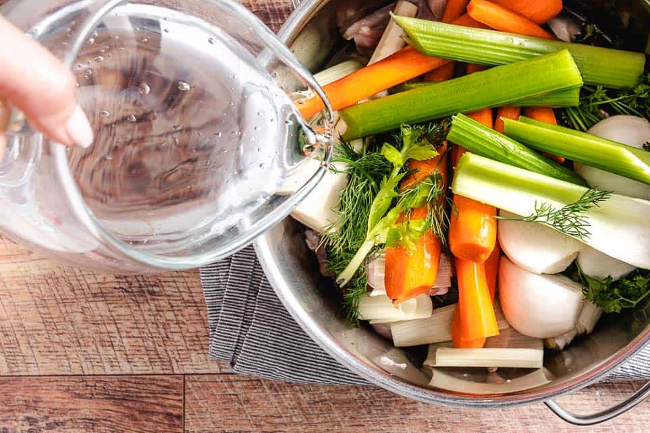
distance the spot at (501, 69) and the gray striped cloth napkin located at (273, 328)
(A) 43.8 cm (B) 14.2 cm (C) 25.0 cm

(C) 25.0 cm

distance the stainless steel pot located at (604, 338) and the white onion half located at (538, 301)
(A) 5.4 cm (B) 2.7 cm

(A) 5.4 cm

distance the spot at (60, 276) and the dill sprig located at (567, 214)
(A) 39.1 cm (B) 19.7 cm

(A) 39.1 cm

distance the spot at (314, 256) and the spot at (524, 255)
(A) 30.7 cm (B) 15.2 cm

(B) 15.2 cm

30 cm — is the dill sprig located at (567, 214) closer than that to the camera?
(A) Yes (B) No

(B) No

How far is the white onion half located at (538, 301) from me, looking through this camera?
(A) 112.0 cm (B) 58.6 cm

(B) 58.6 cm

